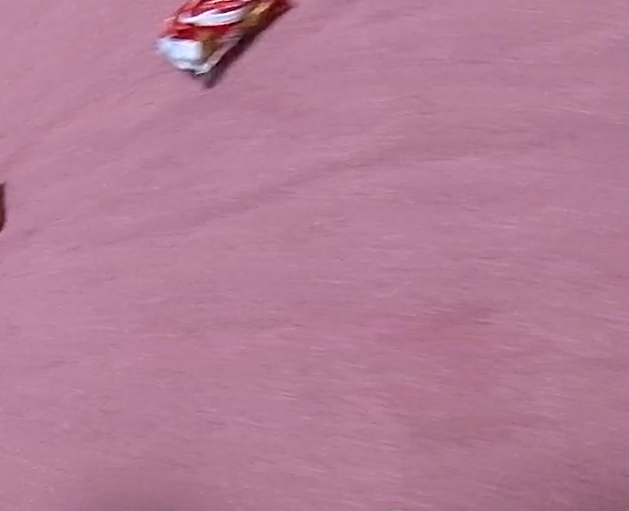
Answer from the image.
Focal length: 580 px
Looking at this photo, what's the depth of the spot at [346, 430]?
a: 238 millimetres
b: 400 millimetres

a

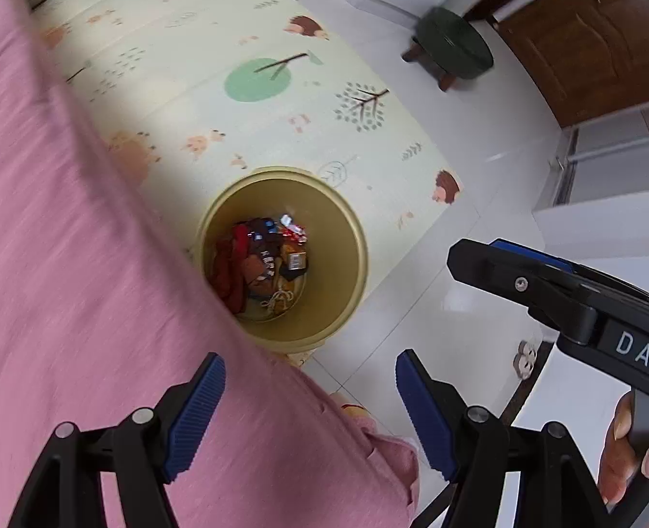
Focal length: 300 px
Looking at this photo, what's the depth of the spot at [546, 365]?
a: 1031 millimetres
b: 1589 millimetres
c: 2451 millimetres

a

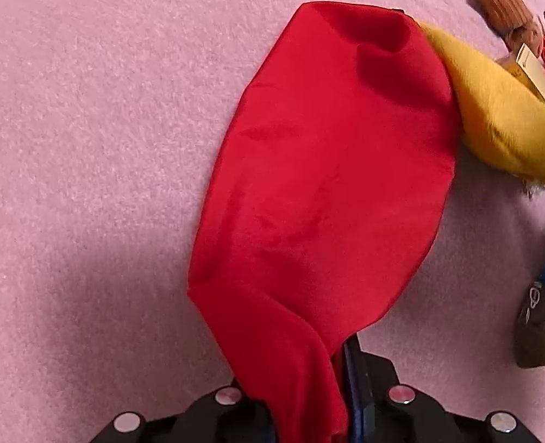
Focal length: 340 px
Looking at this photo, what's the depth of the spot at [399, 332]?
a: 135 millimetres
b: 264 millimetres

a

